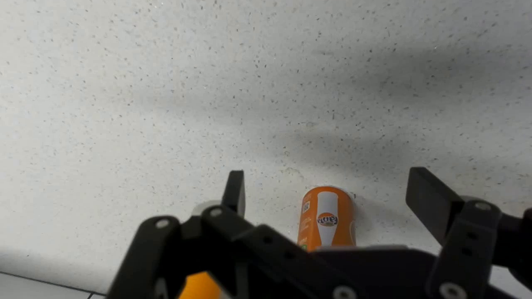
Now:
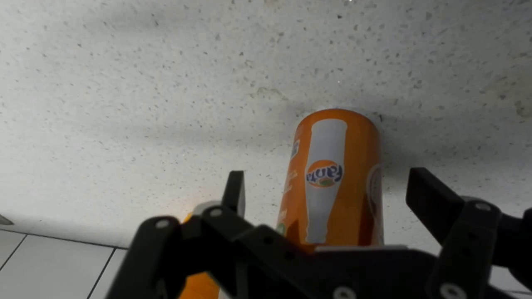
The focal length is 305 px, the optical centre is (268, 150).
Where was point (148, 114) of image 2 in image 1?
[204, 172]
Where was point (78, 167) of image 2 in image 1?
[116, 205]
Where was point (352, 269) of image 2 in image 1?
on the gripper
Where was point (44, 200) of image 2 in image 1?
[51, 234]
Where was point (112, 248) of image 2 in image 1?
[89, 293]
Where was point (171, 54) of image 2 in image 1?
[241, 140]
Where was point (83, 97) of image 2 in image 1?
[161, 154]
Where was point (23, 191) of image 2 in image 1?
[36, 222]
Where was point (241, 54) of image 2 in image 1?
[283, 147]
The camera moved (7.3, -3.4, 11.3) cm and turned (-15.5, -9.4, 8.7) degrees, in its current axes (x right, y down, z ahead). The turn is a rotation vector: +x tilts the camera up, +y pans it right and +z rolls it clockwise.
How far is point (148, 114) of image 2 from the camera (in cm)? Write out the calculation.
In image 1: (204, 172)
Lens distortion: small
Without the rotation = (204, 172) rotated by (15.5, 9.4, -8.7) degrees = (252, 95)
Disparity in x = 252 - 148 = 104 px
Pixels from centre = 252 - 268 = -16 px
Depth = (focal length · move right - pixels from centre · move ahead) / disparity = (305 · 7.3 - (-16) · 11.3) / 104 = (2226.5 - (-180.8)) / 104 = 2407.3 / 104 = 23.1 cm
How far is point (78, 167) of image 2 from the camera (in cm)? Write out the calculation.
In image 1: (116, 205)
Lens distortion: small
Without the rotation = (116, 205) rotated by (15.5, 9.4, -8.7) degrees = (180, 138)
Disparity in x = 180 - 78 = 102 px
Pixels from centre = 180 - 268 = -88 px
Depth = (focal length · move right - pixels from centre · move ahead) / disparity = (305 · 7.3 - (-88) · 11.3) / 102 = (2226.5 - (-994.4)) / 102 = 3220.9 / 102 = 31.6 cm
